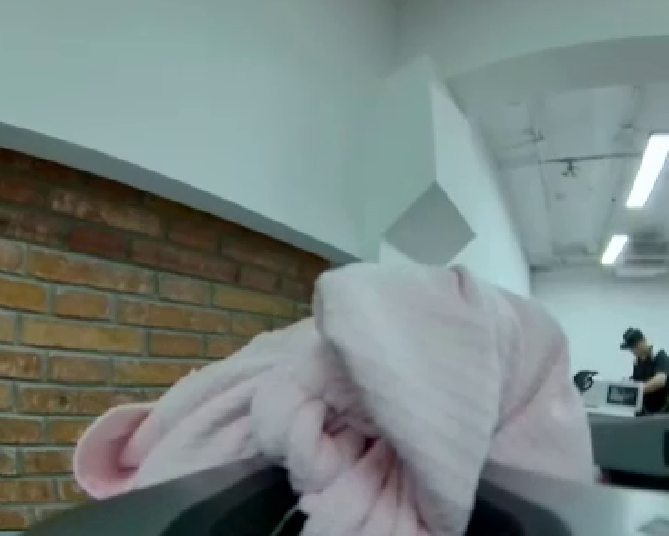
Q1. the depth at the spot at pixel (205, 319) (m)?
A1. Its depth is about 0.573m.

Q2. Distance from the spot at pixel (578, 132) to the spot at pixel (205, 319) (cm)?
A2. ~298.8cm

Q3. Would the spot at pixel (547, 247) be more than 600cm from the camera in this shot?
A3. no

